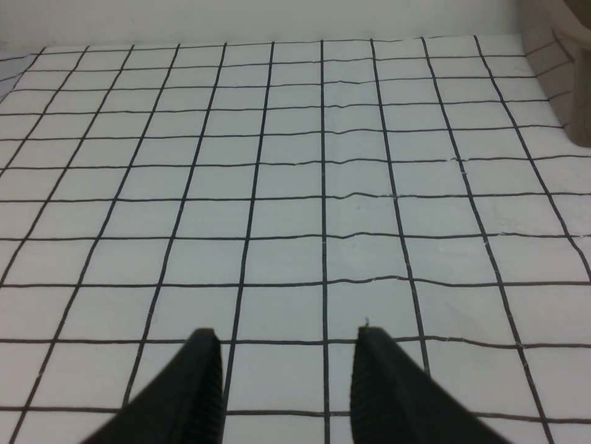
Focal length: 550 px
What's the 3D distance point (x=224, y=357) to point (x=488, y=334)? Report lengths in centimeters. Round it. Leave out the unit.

14

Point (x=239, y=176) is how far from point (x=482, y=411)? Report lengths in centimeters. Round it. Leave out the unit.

22

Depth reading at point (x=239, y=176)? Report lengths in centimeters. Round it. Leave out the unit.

40

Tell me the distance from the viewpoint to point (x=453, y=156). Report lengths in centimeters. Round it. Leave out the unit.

40

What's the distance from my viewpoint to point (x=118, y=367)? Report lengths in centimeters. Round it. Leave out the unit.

28

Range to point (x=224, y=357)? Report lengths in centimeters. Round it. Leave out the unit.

28

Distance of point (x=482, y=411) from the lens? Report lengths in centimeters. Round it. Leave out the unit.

26

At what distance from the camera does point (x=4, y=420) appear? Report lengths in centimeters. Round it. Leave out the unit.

26

